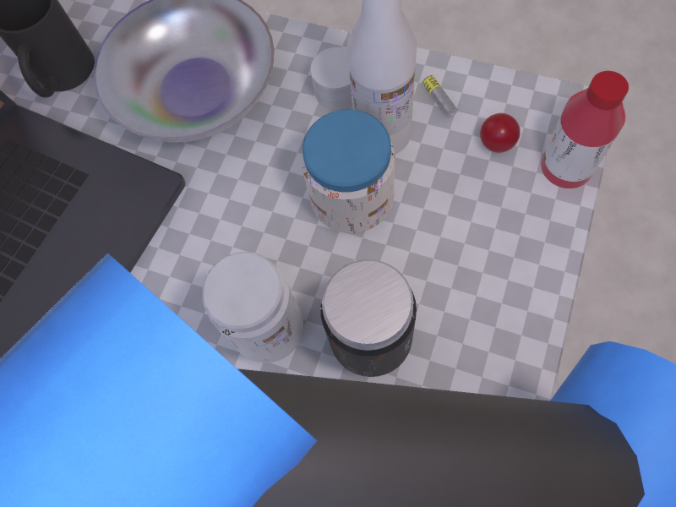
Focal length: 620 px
Q1. Taking 10 inches as the threshold, is the jar located at x=368, y=317 beyond it from the camera? (yes/no)
A1. Yes

Q2. is the bottle located at x=586, y=131 more distant from the lens than point x=88, y=292
(yes/no)
A2. Yes

Q3. What's the distance from my viewpoint to the battery located at x=439, y=96 (inches)?
A3. Approximately 26.1 inches

Q4. Find the depth of the mug located at x=46, y=45. (Unit: inches)
A4. Approximately 25.8 inches

Q5. How far back from the lens is point x=386, y=84 (inches)?
A5. Approximately 21.4 inches

Q6. the depth at point x=23, y=19 (inches)?
A6. Approximately 27.3 inches

Q7. closer to camera: point x=73, y=328 or point x=346, y=223?
A7. Point x=73, y=328

Q8. Determine whether point x=382, y=151 is positioned at a distance of less than 9 inches from the camera. (yes/no)
A8. No

